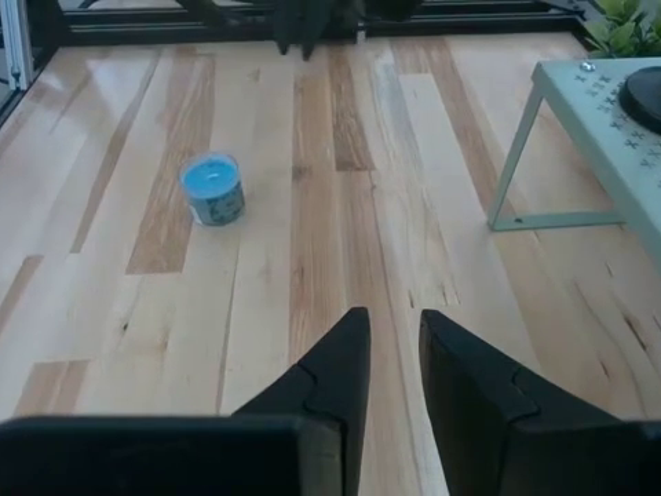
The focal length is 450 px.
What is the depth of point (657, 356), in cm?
31.7
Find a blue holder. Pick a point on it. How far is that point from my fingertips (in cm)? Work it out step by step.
Where the fingertips would meet: pixel (397, 326), depth ≈ 10.9 cm
Blue holder: pixel (210, 177), depth ≈ 37.9 cm
Ahead = object depth - fingertip depth = 37.9 - 10.9 = 27.0 cm
Right of the fingertips ≈ -13.2 cm
Down from the fingertips ≈ -8.0 cm
Straight-line distance = √(ahead² + right² + down²) = √(27.0² + (-13.2)² + (-8.0)²) = 31.1 cm
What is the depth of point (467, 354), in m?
0.078
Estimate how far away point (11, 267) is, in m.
0.357
